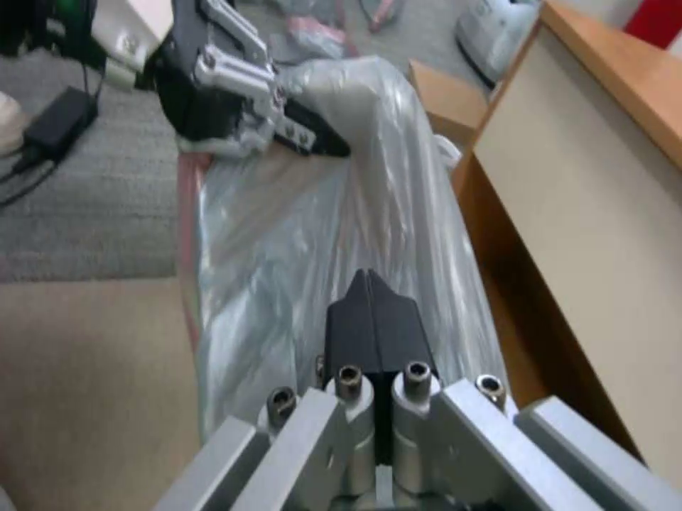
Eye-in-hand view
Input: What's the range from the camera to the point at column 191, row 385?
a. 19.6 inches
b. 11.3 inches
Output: a.
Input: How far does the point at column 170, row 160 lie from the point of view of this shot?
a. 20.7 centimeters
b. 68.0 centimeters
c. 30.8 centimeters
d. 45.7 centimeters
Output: b.
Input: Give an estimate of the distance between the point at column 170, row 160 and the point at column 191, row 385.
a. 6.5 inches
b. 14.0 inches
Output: b.
